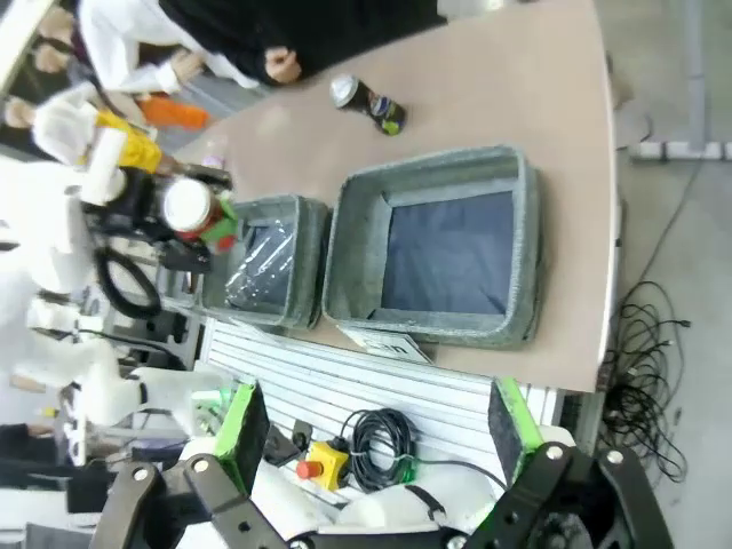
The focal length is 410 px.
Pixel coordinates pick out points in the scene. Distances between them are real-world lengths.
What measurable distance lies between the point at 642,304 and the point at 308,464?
1.032m

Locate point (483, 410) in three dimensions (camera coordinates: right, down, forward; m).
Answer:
(0.184, 0.200, 0.618)

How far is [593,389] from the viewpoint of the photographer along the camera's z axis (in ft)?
1.331

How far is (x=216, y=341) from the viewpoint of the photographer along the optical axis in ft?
3.865

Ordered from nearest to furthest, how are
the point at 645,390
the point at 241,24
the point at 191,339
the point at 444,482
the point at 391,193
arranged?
1. the point at 444,482
2. the point at 391,193
3. the point at 241,24
4. the point at 645,390
5. the point at 191,339

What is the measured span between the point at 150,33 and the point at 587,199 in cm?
127.8

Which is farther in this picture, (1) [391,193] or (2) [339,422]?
(2) [339,422]

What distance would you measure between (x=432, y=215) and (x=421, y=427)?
1.186 ft

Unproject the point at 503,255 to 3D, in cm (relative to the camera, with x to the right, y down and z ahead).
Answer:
(17.1, -3.5, 50.0)

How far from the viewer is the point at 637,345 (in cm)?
104.1

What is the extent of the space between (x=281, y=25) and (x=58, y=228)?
2.153 ft

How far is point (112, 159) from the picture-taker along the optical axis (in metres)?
0.358

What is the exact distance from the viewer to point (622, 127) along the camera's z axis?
3.836 feet

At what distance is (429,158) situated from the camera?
503 mm

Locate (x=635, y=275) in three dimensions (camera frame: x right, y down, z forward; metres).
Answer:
(0.820, -0.026, 1.087)

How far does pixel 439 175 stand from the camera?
54.6 centimetres

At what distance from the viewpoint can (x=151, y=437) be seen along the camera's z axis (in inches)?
90.47

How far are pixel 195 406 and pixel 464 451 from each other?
0.759 meters

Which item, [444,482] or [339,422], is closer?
[444,482]

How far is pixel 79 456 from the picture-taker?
192.3 cm

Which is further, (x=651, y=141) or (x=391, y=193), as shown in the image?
(x=651, y=141)

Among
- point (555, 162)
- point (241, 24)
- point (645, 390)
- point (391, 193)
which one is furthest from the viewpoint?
point (645, 390)

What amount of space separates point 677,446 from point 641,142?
0.964 m
